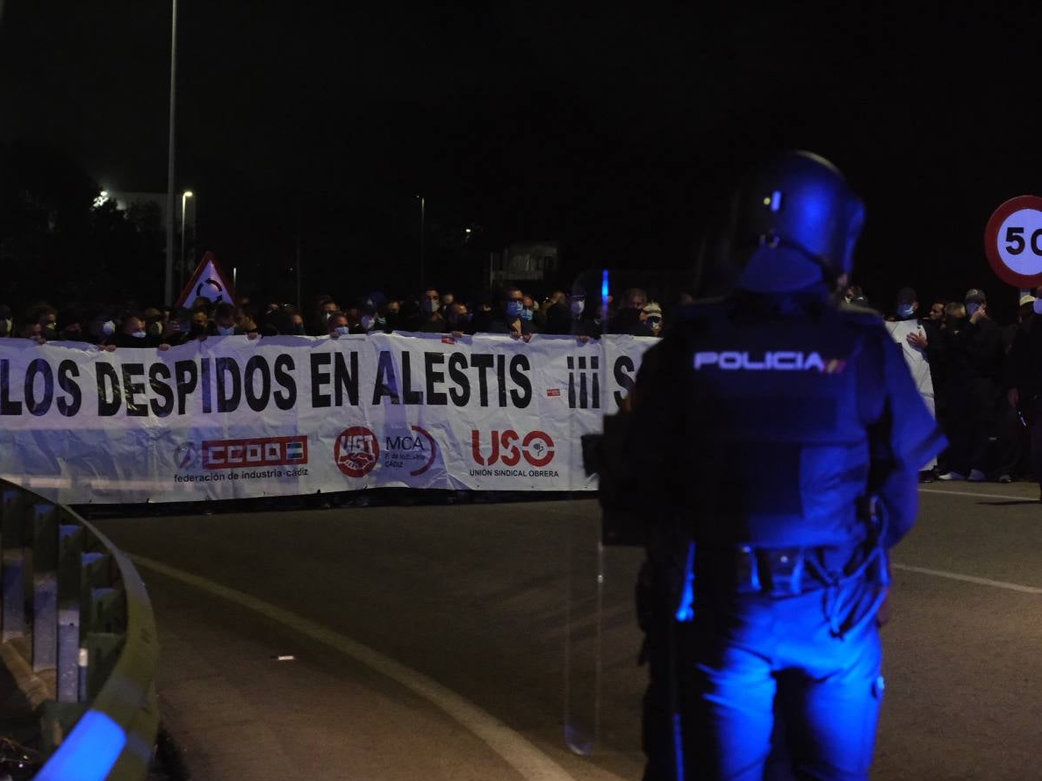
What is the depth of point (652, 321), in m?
16.297
